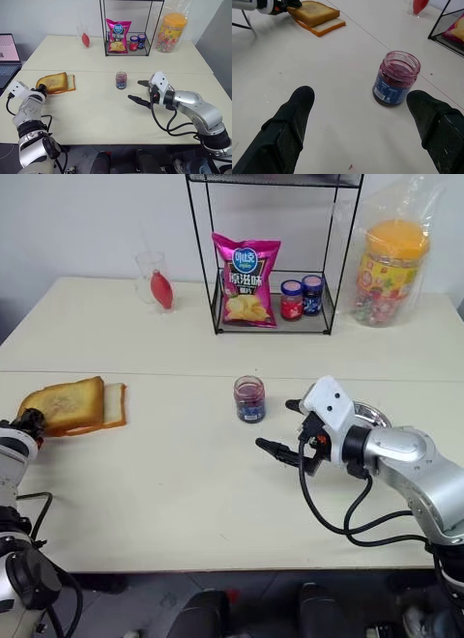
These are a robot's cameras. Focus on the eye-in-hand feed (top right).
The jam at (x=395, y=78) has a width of 5.2 centimeters.
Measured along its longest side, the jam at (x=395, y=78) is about 8.7 centimeters.
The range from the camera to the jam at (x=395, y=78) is 19.4 centimeters.
